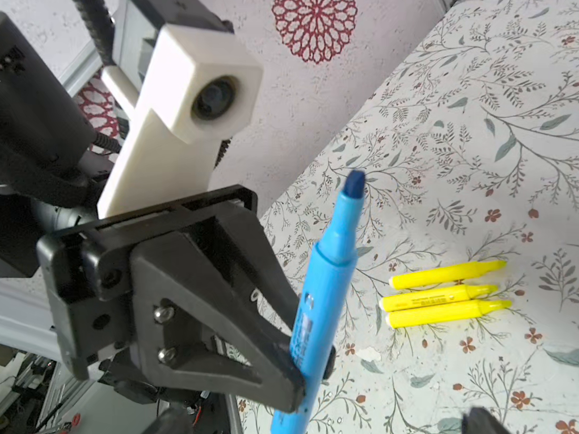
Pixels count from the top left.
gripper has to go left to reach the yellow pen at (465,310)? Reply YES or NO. NO.
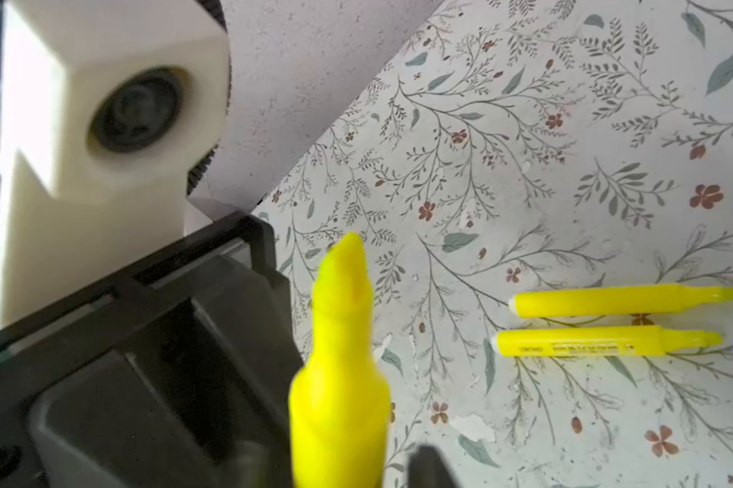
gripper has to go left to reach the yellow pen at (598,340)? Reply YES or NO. NO.
